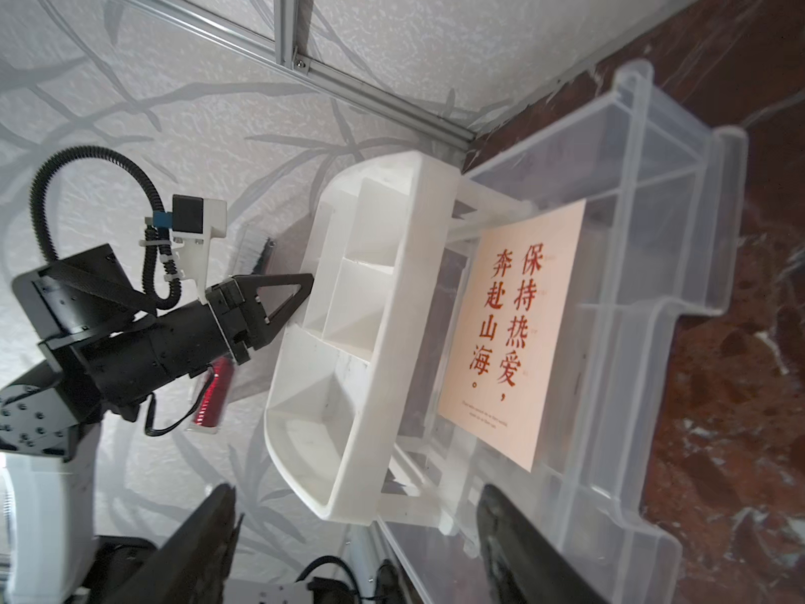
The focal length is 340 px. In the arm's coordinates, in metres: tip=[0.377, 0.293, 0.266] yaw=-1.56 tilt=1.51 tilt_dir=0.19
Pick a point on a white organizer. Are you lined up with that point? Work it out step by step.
White organizer: pixel (383, 219)
Spot straight below the gripper: right of the picture
Offset right in the picture ~ -0.006 m
Offset up in the picture ~ 0.201 m
Picture right, in the arm's axes = (cos(yaw), sin(yaw)) = (cos(-1.56), sin(-1.56)) = (0.011, -1.000)
Picture up, in the arm's axes = (-sin(yaw), cos(yaw)) = (1.000, 0.011)
Move = offset right * picture right + offset up * picture up = -0.006 * (0.011, -1.000) + 0.201 * (1.000, 0.011) = (0.201, 0.008) m
Target = tip + move = (0.377, 0.293) + (0.201, 0.008) = (0.578, 0.301) m
Distance to move = sqrt(0.201**2 + 0.008**2) = 0.201 m
Lined up (within 0.02 m)? 0.201 >= 0.02, so no
